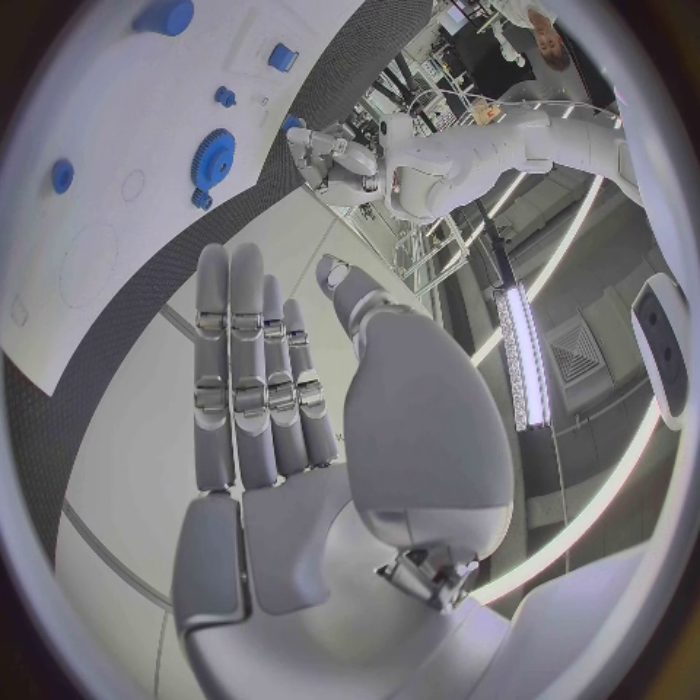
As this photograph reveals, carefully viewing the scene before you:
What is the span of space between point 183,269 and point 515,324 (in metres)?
0.866

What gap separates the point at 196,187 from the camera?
0.476 ft

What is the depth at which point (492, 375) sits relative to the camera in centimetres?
197.6

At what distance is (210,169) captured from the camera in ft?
0.445

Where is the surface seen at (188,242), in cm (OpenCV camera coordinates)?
(-22.2, -12.3, 21.6)

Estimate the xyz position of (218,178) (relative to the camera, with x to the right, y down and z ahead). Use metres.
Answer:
(-0.132, -0.144, 0.153)

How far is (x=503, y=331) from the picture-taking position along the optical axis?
20.63 inches

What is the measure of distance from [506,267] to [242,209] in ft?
2.668

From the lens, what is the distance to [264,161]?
0.259 m

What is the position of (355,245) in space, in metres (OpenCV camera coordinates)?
(0.071, -0.519, 1.164)

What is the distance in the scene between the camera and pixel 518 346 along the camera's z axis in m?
0.495

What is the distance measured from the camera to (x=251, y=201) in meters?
0.330

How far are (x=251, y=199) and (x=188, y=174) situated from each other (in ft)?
0.741

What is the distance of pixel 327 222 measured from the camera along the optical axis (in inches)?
45.93

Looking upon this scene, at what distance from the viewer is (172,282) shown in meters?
0.223
